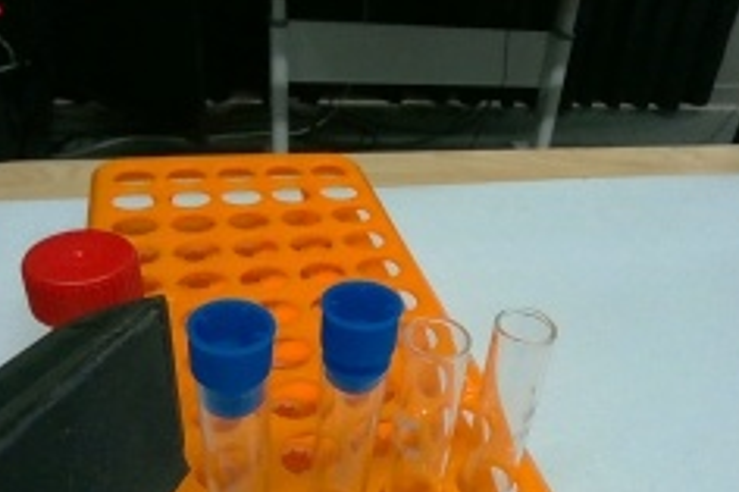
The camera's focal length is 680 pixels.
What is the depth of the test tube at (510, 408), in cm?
17.7
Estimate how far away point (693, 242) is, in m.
0.436
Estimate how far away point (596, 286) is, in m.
0.378
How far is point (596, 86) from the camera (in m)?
2.466
